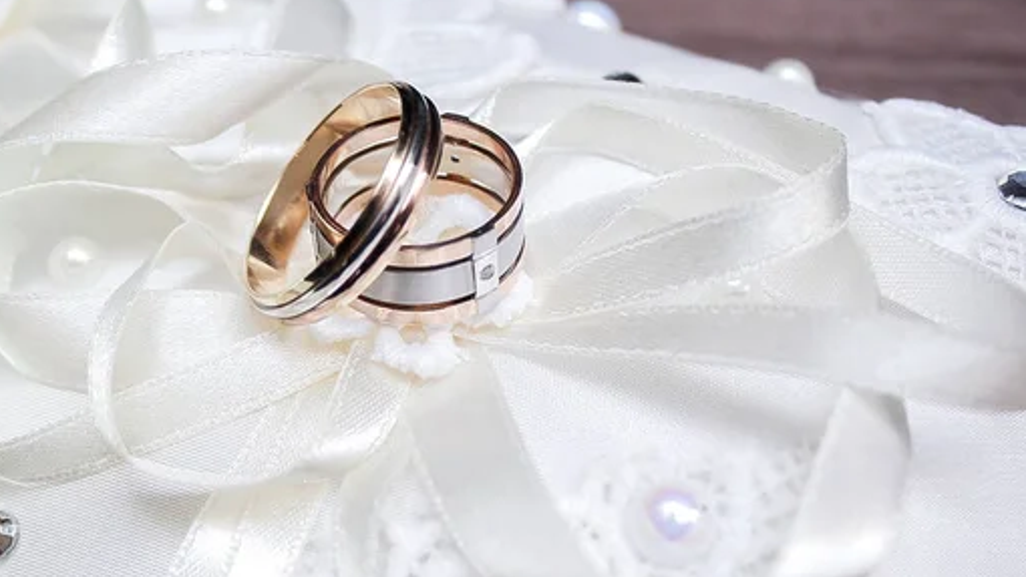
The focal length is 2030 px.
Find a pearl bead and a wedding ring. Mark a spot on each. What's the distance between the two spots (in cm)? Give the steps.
Pearl bead: at (668, 527), depth ≈ 17.5 cm
Wedding ring: at (363, 226), depth ≈ 16.6 cm
Offset in the image plane ≈ 3.7 cm
Depth offset = 17.5 − 16.6 = 0.9 cm
Total distance = √(offset in the image plane² + depth offset²) = √(3.7² + 0.9²) = 3.8 cm
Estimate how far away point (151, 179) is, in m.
0.20
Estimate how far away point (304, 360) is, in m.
0.18
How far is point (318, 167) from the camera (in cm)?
18.4
